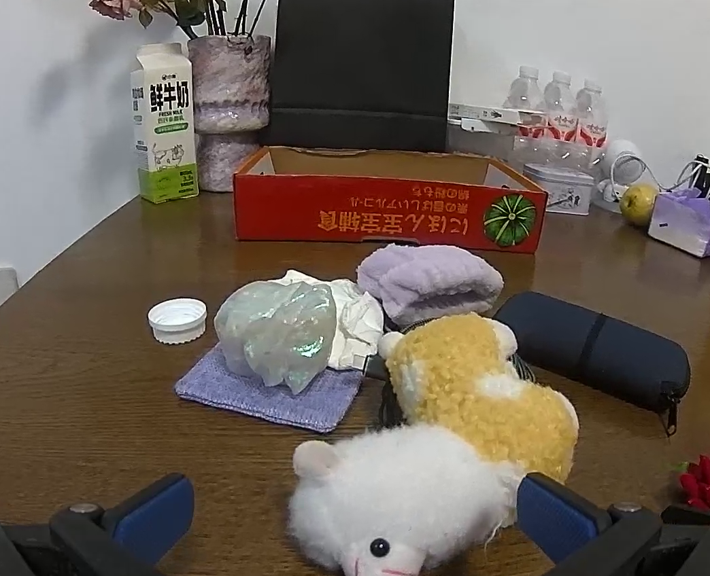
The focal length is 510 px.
pixel (122, 49) camera distance ... 750 millimetres
distance camera to pixel (624, 316) ... 405 millimetres
est. distance pixel (285, 505) to pixel (624, 316) ... 344 millimetres
deeper of pixel (460, 107) and pixel (285, 505) ... pixel (460, 107)
distance from camera to pixel (311, 147) ... 726 millimetres
pixel (679, 147) camera distance ... 832 millimetres
